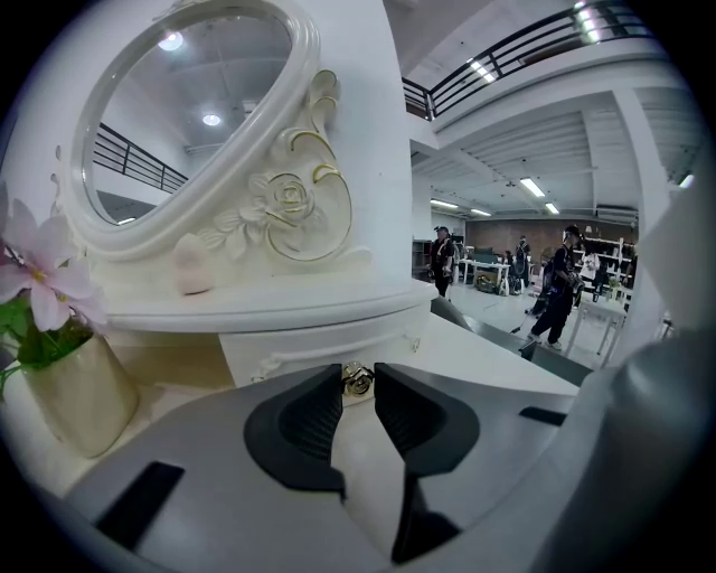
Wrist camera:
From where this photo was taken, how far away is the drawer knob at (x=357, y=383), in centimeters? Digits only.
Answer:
10.1
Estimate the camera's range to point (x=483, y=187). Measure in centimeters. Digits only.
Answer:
308.0
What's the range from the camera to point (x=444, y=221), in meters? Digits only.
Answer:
4.060
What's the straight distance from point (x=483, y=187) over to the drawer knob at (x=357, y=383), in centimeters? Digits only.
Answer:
481.1
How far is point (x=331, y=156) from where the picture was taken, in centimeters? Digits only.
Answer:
19.2
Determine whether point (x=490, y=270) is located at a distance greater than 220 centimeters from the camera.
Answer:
yes
